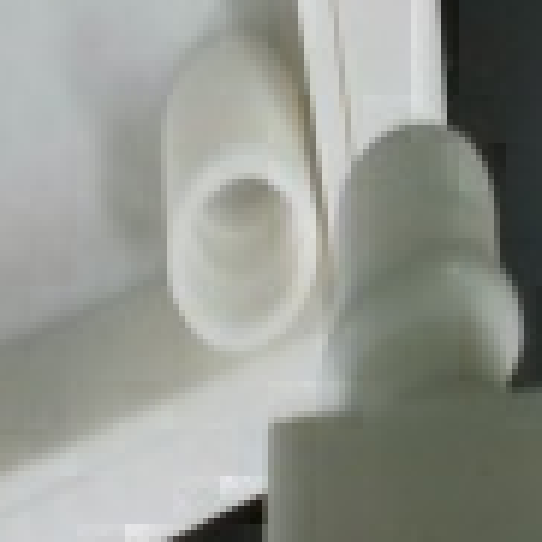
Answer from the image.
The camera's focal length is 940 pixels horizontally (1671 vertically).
depth of the surface at (473, 128): 10 inches
the surface at (253, 431) camera depth: 9 inches
estimated 3D distance, the surface at (92, 366) to the surface at (110, 44): 2 inches
the surface at (330, 14)/the surface at (92, 366) farther from lens: The surface at (92, 366)
